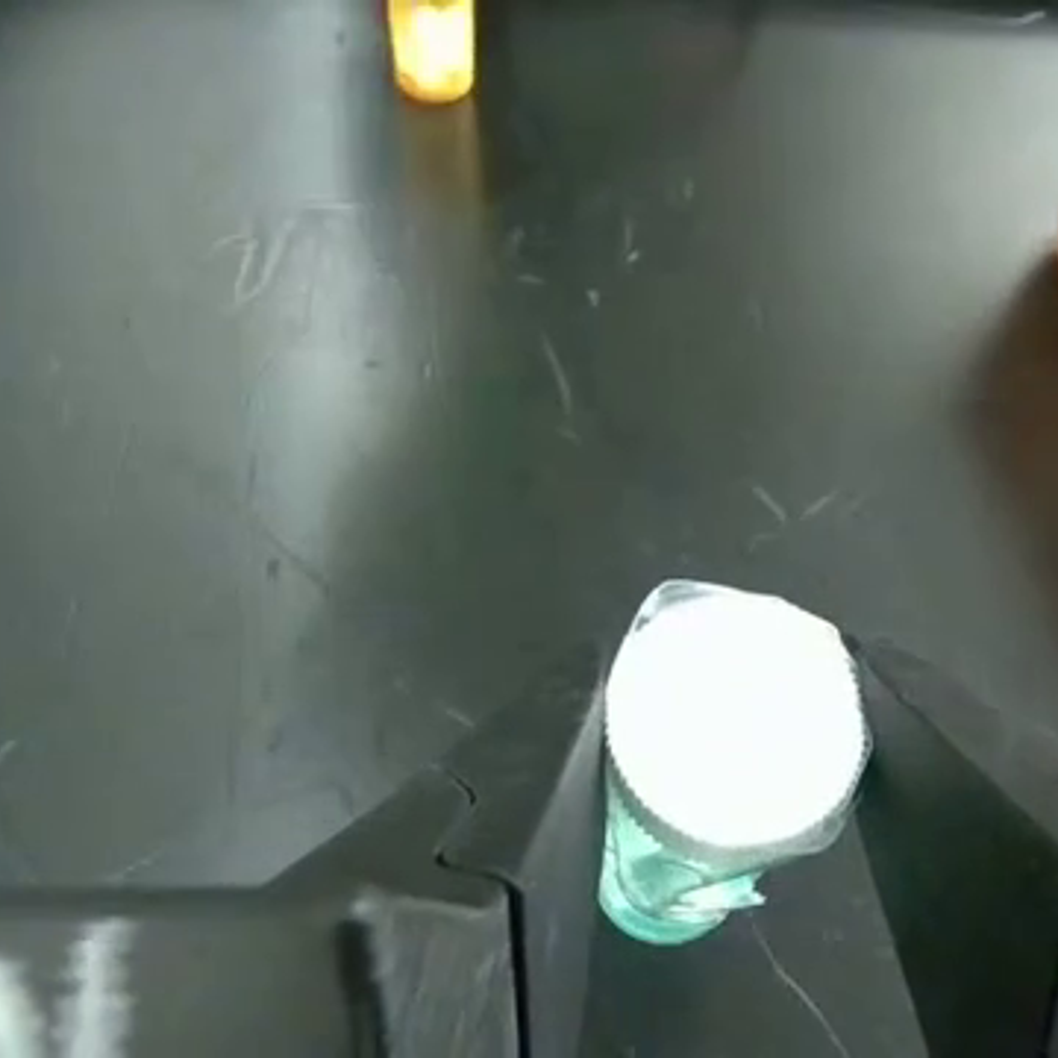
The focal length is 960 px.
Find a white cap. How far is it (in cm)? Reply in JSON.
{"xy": [733, 692], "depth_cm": 9.5}
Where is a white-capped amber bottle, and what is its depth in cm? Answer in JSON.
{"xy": [439, 63], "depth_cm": 25.6}
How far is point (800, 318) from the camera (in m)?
0.238
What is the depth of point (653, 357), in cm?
22.6
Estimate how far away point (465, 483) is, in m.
0.201
